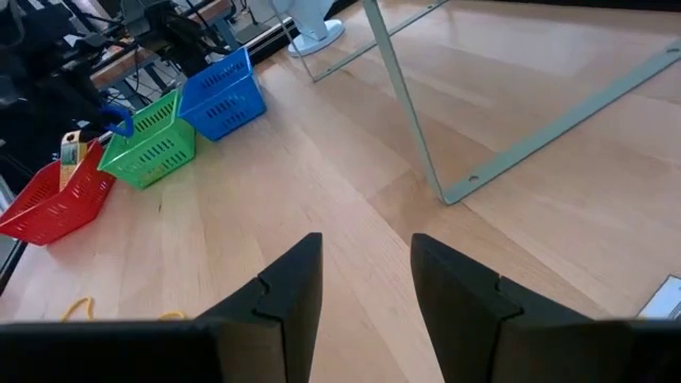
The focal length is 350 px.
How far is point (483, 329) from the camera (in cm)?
6.4
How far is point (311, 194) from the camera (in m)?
0.309
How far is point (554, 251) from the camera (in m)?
0.185
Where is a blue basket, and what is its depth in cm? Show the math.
Location: (220, 102)
Opposite edges: (184, 120), (256, 77)
Apparent size = √((256 − 184)² + (120 − 77)²) = 84 px
True size ≈ 10.6 cm
Depth = focal length × true size / apparent size = 350 × 10.6 / 84 = 44.2 cm
